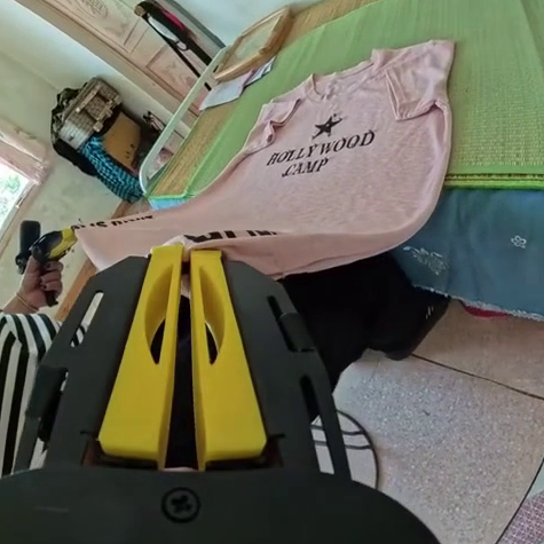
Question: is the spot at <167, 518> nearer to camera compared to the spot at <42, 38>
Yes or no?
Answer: Yes

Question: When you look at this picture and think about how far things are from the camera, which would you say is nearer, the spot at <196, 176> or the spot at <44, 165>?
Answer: The spot at <196, 176> is in front.

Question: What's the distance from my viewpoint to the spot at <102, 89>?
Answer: It's roughly 2.53 m from the lens.

